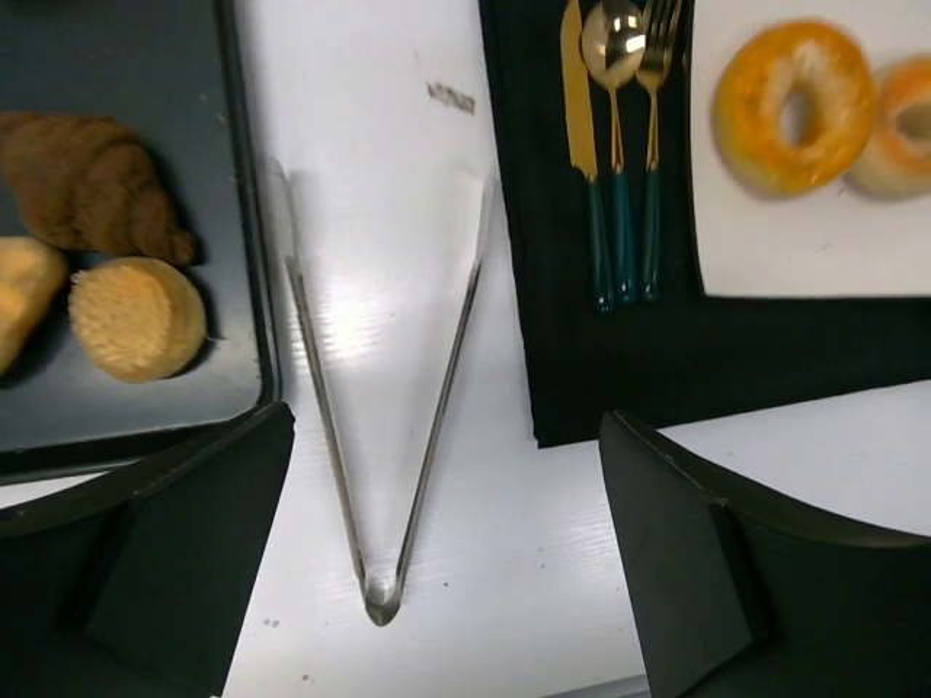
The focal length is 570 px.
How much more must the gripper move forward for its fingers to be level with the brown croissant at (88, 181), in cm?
15.9 centimeters
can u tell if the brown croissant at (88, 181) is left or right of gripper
left
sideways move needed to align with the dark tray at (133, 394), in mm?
left 186 millimeters
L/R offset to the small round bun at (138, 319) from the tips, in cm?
left 16.3 centimeters
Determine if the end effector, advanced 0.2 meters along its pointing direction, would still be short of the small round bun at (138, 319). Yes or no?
no
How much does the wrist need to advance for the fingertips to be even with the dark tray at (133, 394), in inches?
4.2 inches
